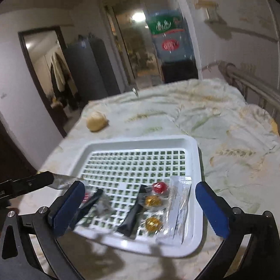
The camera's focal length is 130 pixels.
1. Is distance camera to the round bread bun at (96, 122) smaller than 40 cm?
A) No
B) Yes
A)
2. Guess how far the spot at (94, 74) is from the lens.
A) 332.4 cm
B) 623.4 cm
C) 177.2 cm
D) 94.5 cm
C)
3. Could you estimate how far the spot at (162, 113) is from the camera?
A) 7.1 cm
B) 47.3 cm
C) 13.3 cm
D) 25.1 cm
B)
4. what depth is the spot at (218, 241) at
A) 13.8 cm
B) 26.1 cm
A)
